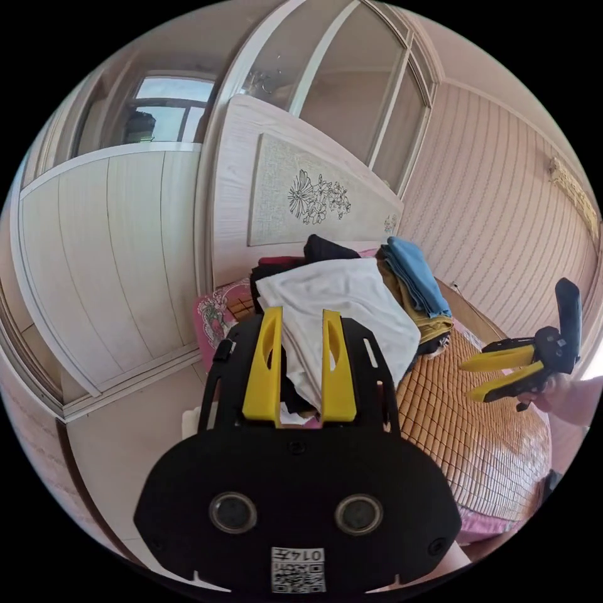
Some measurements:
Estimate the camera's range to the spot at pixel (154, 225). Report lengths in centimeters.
38.6 centimeters.

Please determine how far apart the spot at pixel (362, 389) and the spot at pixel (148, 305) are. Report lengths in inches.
29.4 inches.

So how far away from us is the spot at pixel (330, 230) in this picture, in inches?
30.3 inches.

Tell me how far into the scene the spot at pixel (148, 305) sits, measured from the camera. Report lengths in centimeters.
50.7 centimeters.

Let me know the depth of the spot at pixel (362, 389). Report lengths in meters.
0.069 meters.

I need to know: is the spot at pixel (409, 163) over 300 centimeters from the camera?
No.

